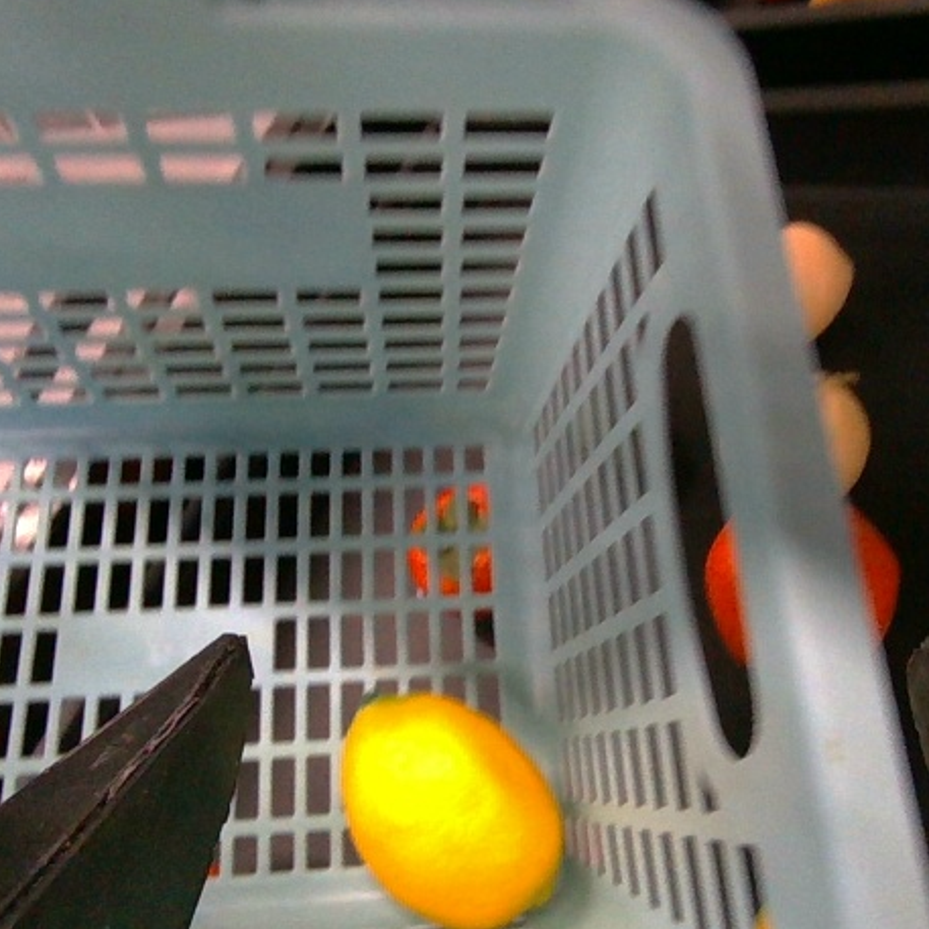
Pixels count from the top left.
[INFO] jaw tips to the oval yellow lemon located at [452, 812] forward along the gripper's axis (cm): 10
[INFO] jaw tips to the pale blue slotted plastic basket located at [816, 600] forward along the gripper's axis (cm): 5
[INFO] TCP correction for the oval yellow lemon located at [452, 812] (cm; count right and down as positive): [-3, +15]
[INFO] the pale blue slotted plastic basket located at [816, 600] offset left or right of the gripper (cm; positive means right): +5
